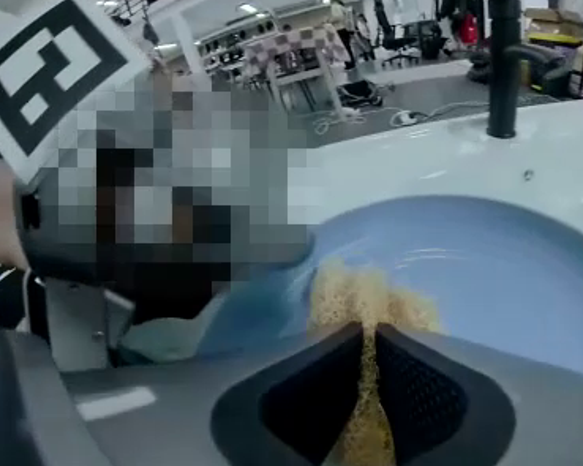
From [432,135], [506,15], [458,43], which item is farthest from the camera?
[458,43]

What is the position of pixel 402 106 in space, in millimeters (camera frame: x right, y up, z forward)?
(846, 1034, 1627)

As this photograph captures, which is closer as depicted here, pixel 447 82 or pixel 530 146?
pixel 530 146

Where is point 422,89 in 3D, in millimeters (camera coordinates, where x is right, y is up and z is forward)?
(1205, 1423, 1840)

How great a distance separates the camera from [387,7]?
3.802m

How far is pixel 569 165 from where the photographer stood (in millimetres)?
156

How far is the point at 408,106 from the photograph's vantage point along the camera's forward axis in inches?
62.61

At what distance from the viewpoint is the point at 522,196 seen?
7.07 inches

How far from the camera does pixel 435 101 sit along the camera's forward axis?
1.525m

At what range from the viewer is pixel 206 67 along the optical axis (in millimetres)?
5069

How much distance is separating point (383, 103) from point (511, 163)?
1.976 meters

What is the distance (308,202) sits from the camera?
257mm

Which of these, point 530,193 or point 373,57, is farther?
point 373,57

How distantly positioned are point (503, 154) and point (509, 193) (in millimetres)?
62

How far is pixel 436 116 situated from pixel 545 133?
4.832 feet

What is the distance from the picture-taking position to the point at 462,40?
242.5 centimetres

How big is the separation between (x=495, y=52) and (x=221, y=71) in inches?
245.56
